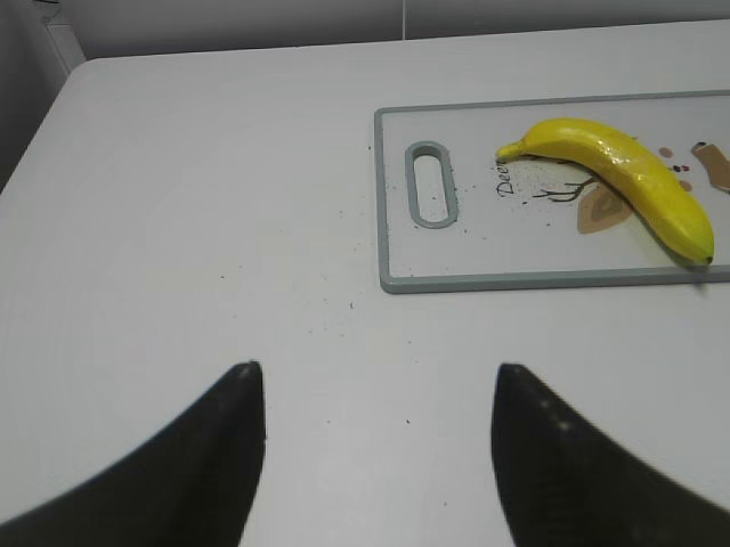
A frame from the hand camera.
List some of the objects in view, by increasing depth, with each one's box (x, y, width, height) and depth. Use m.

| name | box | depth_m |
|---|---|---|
| yellow banana | [496, 119, 218, 145] | 0.436 |
| white cutting board | [375, 91, 355, 202] | 0.445 |

